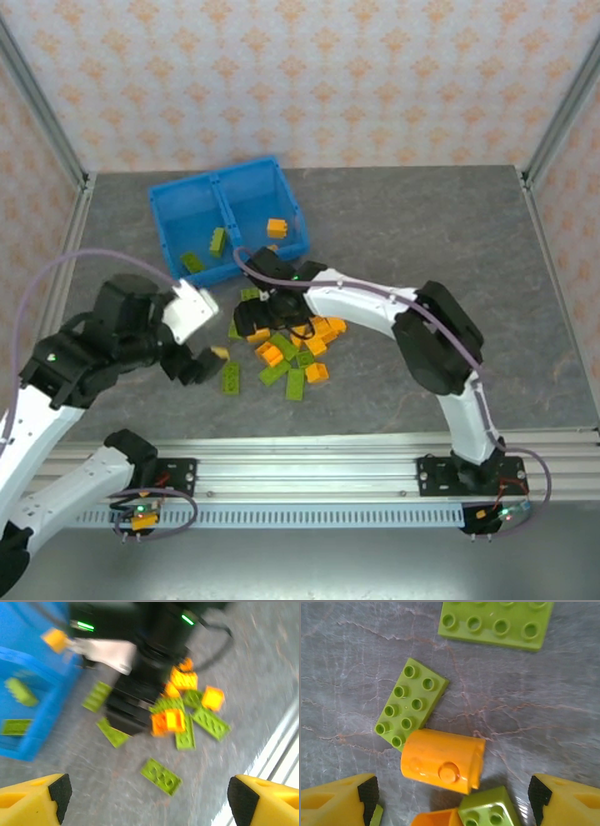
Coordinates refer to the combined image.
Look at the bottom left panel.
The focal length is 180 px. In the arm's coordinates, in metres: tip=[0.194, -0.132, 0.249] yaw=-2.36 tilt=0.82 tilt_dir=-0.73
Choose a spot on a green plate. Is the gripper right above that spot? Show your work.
Green plate: pixel (161, 775)
Spot straight below the gripper: (160, 784)
Offset right in the picture ≈ 0.001 m
Offset up in the picture ≈ 0.014 m
Picture right, in the arm's axes = (cos(yaw), sin(yaw)) = (cos(-2.36), sin(-2.36)) = (-0.710, -0.704)
Picture up, in the arm's axes = (-sin(yaw), cos(yaw)) = (0.704, -0.710)
Move = offset right × picture right + offset up × picture up = 0.001 × (-0.710, -0.704) + 0.014 × (0.704, -0.710) = (0.009, -0.011) m
New position = tip + move = (0.194, -0.132) + (0.009, -0.011) = (0.203, -0.143) m
Distance to move = √(0.009² + (-0.011)²) = 0.014 m
Lined up (within 0.02 m)? 0.014 < 0.02, so yes
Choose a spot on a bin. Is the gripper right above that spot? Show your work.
Bin: pixel (28, 737)
Spot straight below the gripper: (160, 784)
Offset right in the picture ≈ -0.222 m
Offset up in the picture ≈ 0.076 m
Picture right, in the arm's axes = (cos(yaw), sin(yaw)) = (cos(-2.36), sin(-2.36)) = (-0.710, -0.704)
Picture up, in the arm's axes = (-sin(yaw), cos(yaw)) = (0.704, -0.710)
Move = offset right × picture right + offset up × picture up = -0.222 × (-0.710, -0.704) + 0.076 × (0.704, -0.710) = (0.211, 0.102) m
New position = tip + move = (0.194, -0.132) + (0.211, 0.102) = (0.405, -0.030) m
Distance to move = √(0.211² + 0.102²) = 0.234 m
Lined up (within 0.02 m)? 0.234 ≥ 0.02, so no
